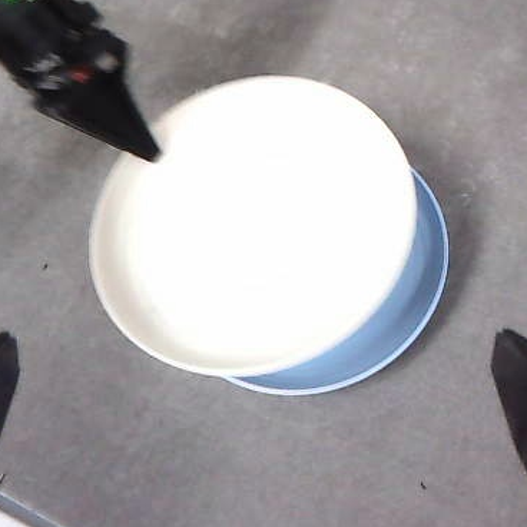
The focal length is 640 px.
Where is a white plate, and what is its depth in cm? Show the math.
Location: (258, 222)
Opposite edges: (105, 183), (444, 283)
Size in pixels = √((444 − 105)² + (283 − 183)²) = 353 px
Physical size ≈ 22.5 cm
Distance from the camera = focal length × physical size ÷ size in pixels = 640 × 22.5 ÷ 353 = 40.8 cm
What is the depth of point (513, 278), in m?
0.42
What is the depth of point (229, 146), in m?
0.41
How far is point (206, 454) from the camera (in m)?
0.41
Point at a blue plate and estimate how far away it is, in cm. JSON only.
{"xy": [393, 335], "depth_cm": 40.3}
